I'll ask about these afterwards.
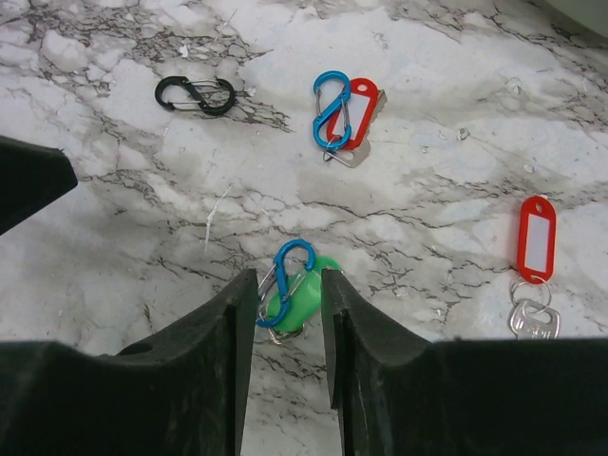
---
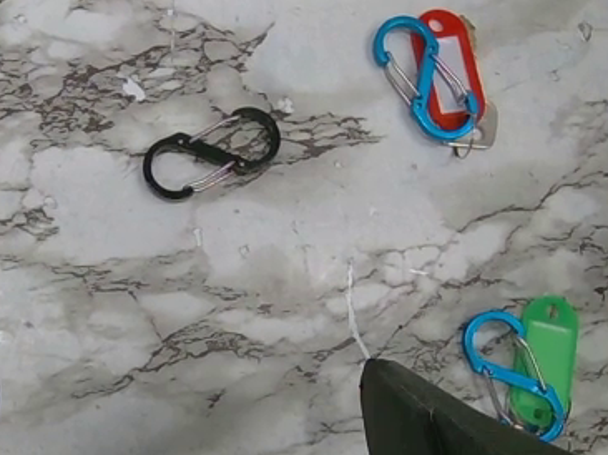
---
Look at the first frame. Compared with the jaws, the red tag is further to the right in the image.
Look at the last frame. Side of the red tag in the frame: right.
